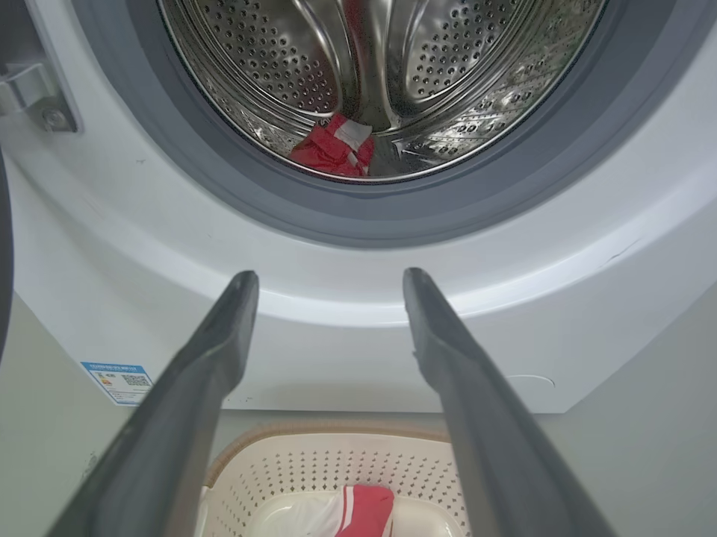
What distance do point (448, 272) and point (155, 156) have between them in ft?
0.805

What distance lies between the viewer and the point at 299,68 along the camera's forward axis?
558mm

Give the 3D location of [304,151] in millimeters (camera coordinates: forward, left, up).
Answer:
(504, 76, 162)

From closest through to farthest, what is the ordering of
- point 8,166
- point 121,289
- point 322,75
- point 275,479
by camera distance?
point 8,166, point 121,289, point 275,479, point 322,75

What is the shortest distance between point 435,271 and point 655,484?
0.456m

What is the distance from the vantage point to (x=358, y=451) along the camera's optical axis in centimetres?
38.7

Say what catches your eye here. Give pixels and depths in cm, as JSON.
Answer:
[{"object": "drum", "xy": [284, 60], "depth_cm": 55.0}]

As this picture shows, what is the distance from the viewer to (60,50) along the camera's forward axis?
189 millimetres

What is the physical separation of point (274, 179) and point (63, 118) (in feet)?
0.459

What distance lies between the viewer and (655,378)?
1.984 feet

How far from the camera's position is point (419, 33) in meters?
0.534

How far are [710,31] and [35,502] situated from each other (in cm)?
74.2

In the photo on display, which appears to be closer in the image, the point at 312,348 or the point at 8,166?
the point at 8,166

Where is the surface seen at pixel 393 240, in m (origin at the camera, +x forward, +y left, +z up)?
(0.300, -0.027, 0.022)

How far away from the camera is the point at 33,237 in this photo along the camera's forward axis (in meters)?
0.258

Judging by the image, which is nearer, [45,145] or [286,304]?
[45,145]

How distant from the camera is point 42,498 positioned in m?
0.416

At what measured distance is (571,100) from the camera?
0.261 metres
